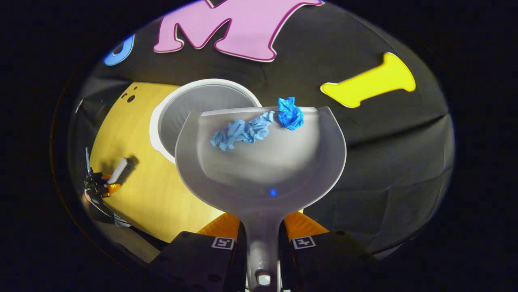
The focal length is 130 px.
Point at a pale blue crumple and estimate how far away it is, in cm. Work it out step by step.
Location: (245, 132)
Edge pixels: (210, 141), (271, 124)
Size in the image = sqrt((271 - 210)^2 + (141 - 124)^2) = 63 px
True size ≈ 8.7 cm
Depth = focal length * true size / size in the image = 130 * 8.7 / 63 = 18.0 cm
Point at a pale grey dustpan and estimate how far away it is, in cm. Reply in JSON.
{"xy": [260, 181], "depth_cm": 15.6}
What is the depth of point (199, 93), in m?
0.27
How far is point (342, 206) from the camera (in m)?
0.60
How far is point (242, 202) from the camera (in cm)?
13.6
